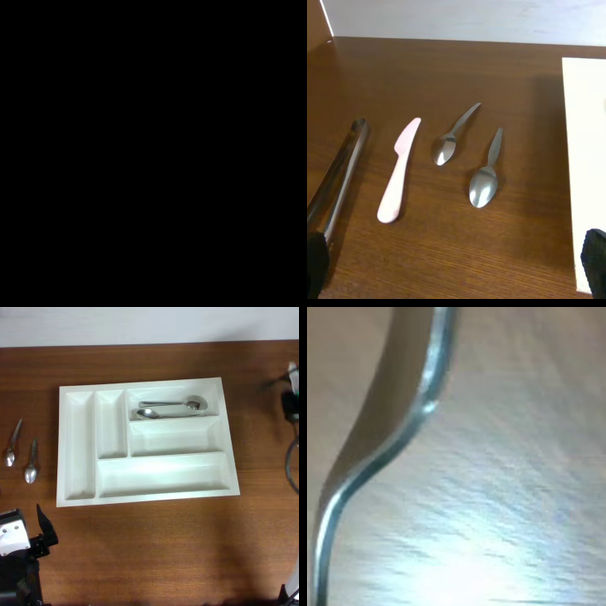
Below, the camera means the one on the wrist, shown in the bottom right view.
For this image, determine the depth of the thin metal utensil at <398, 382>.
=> 12.6 centimeters
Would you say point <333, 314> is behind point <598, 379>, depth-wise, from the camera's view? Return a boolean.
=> false
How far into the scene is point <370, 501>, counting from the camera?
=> 13.7 centimeters
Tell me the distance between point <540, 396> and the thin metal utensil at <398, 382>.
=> 3.3 centimeters
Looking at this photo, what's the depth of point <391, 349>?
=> 12.2 centimeters
